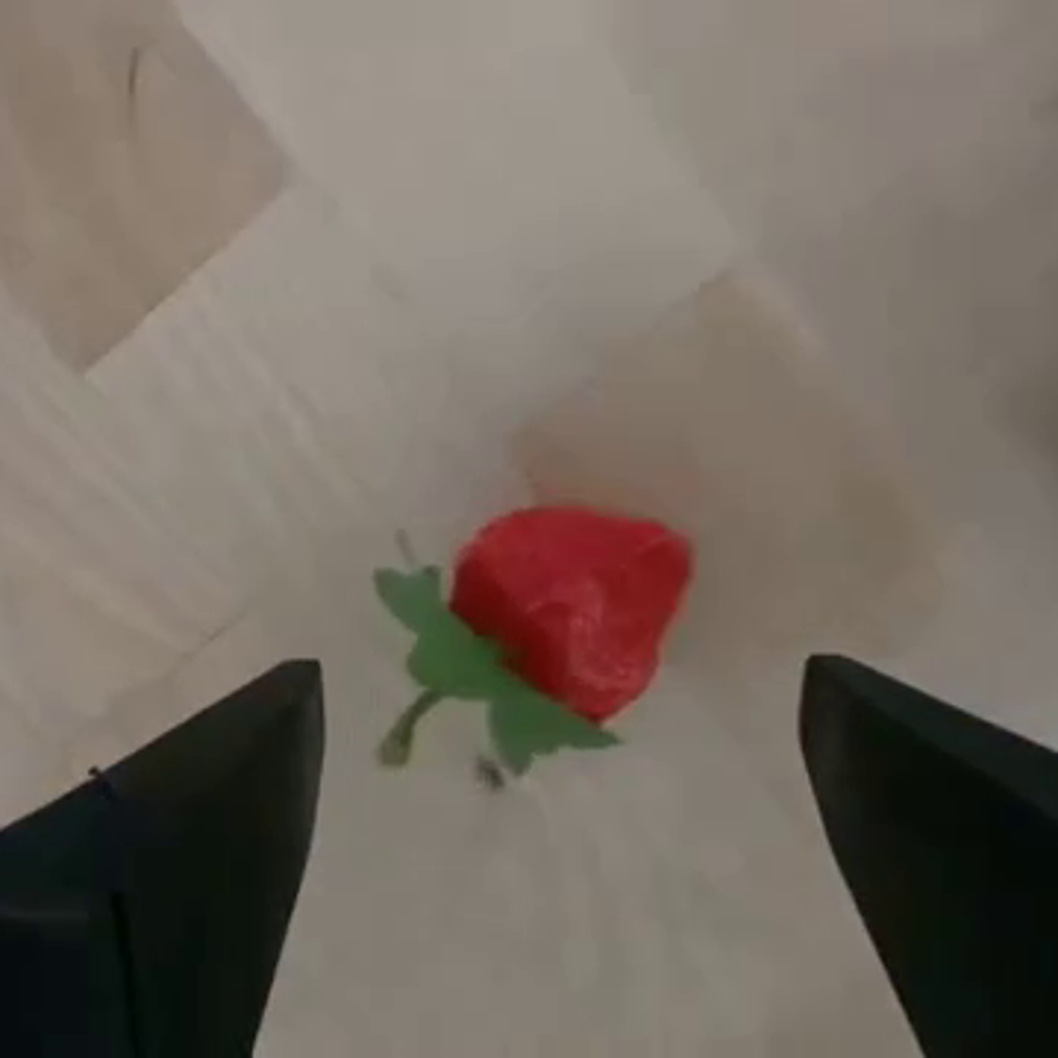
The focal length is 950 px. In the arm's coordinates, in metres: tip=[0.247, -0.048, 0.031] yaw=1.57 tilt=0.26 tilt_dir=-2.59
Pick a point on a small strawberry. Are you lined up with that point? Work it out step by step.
Small strawberry: at (568, 612)
Spot straight below the gripper: (563, 667)
Error right in the picture ≈ 0.001 m
Error up in the picture ≈ 0.008 m
Picture right, in the arm's axes = (cos(yaw), sin(yaw)) = (cos(1.57), sin(1.57)) = (0.001, 1.000)
Picture up, in the arm's axes = (-sin(yaw), cos(yaw)) = (-1.000, 0.001)
Move = error right × picture right + error up × picture up = 0.001 × (0.001, 1.000) + 0.008 × (-1.000, 0.001) = (-0.008, 0.001) m
Goal = tip + move = (0.247, -0.048) + (-0.008, 0.001) = (0.239, -0.047) m
Length of the move = √((-0.008)² + 0.001²) = 0.008 m
Lined up (within 0.02 m)? 0.008 < 0.02, so yes
